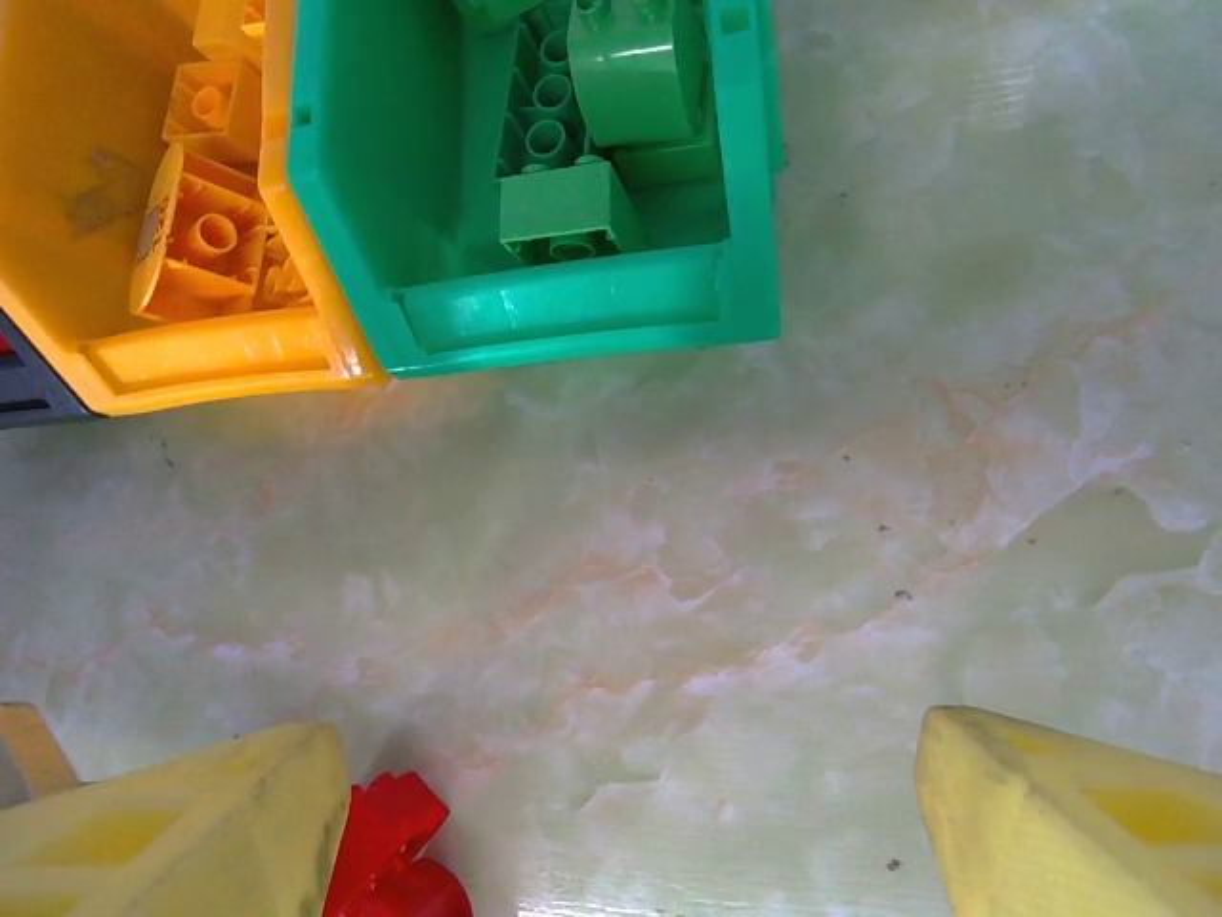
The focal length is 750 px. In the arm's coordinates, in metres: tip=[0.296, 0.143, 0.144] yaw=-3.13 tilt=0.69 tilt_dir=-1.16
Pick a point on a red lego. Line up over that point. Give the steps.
Red lego: at (392, 851)
Spot straight below the gripper: (769, 667)
Offset right in the image: about -0.106 m
Offset up in the image: about -0.050 m
Image right, in the arm's axes = (cos(yaw), sin(yaw)) = (cos(-3.13), sin(-3.13)) = (-1.000, -0.012)
Image up, in the arm's axes = (-sin(yaw), cos(yaw)) = (0.012, -1.000)
Move = offset right * image right + offset up * image up = -0.106 * (-1.000, -0.012) + (-0.050) * (0.012, -1.000) = (0.105, 0.051) m
Target = tip + move = (0.296, 0.143) + (0.105, 0.051) = (0.401, 0.194) m
Distance to move = sqrt(0.105^2 + 0.051^2) = 0.117 m
Already lined up (within 0.02 m)? 0.117 >= 0.02, so no
